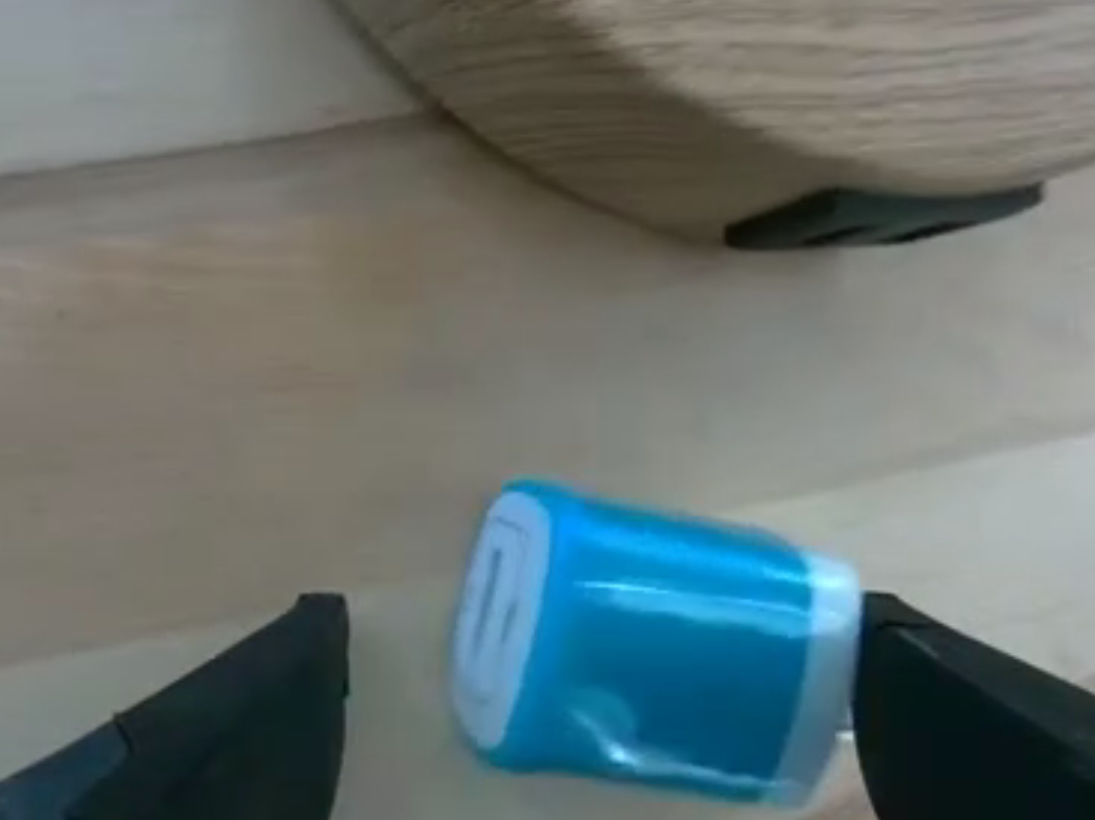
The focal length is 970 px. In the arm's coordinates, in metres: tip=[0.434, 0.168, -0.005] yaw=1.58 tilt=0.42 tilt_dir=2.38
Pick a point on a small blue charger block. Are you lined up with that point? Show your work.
Small blue charger block: at (651, 678)
Going straight down, the gripper lands at: (599, 634)
Offset right in the image ~ -0.003 m
Offset up in the image ~ 0.001 m
Image right, in the arm's axes = (cos(yaw), sin(yaw)) = (cos(1.58), sin(1.58)) = (-0.009, 1.000)
Image up, in the arm's axes = (-sin(yaw), cos(yaw)) = (-1.000, -0.009)
Move = offset right * image right + offset up * image up = -0.003 * (-0.009, 1.000) + 0.001 * (-1.000, -0.009) = (-0.001, -0.003) m
New position = tip + move = (0.434, 0.168) + (-0.001, -0.003) = (0.433, 0.165) m
Length of the move = sqrt((-0.001)**2 + (-0.003)**2) = 0.003 m
Lined up (within 0.02 m)? 0.003 < 0.02, so yes
